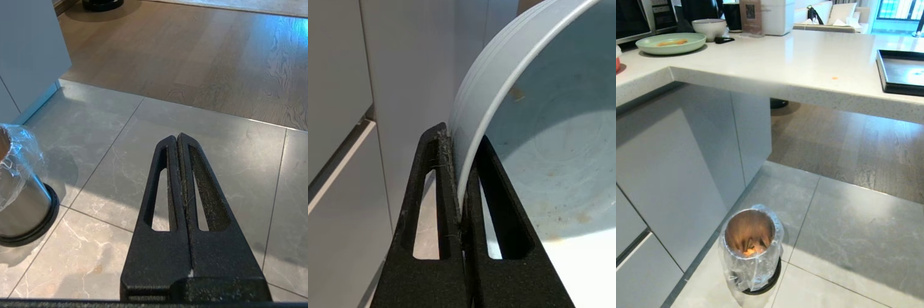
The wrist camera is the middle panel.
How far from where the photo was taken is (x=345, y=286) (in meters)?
0.56

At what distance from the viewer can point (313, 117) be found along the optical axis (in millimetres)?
365

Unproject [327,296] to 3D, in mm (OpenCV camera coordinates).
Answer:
(-179, 189, 503)

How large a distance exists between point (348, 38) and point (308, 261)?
0.812 feet

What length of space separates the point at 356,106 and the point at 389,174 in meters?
0.19

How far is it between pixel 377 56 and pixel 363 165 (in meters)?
0.14

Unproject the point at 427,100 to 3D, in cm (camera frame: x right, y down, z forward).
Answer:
(-6.1, -9.2, 67.7)

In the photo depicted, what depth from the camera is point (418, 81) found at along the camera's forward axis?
612 millimetres

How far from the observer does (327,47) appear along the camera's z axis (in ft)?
1.17

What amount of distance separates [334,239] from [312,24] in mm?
267

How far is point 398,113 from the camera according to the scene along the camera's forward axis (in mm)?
568

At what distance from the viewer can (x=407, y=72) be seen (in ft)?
1.83

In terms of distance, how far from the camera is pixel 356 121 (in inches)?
17.73

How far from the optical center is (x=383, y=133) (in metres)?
0.54

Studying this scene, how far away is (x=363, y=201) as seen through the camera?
21.09 inches

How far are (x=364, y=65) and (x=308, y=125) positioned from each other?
10.8cm

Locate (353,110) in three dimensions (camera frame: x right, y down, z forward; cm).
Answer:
(-12.3, -5.0, 43.6)

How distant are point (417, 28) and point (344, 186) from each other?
24.1cm
